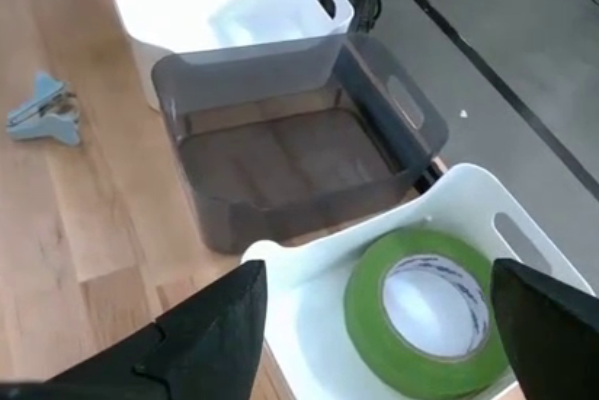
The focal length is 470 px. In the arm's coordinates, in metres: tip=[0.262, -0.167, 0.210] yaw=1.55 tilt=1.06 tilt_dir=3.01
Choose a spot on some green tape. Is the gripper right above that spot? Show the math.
Green tape: pixel (435, 373)
Where the gripper would land: below the picture
Error right in the picture ≈ 0.086 m
Error up in the picture ≈ 0.049 m
Picture right, in the arm's axes = (cos(yaw), sin(yaw)) = (cos(1.55), sin(1.55)) = (0.021, 1.000)
Picture up, in the arm's axes = (-sin(yaw), cos(yaw)) = (-1.000, 0.021)
Move = error right × picture right + error up × picture up = 0.086 × (0.021, 1.000) + 0.049 × (-1.000, 0.021) = (-0.047, 0.087) m
Goal = tip + move = (0.262, -0.167) + (-0.047, 0.087) = (0.215, -0.080) m
Distance to move = √((-0.047)² + 0.087²) = 0.099 m
Lined up (within 0.02 m)? 0.099 ≥ 0.02, so no
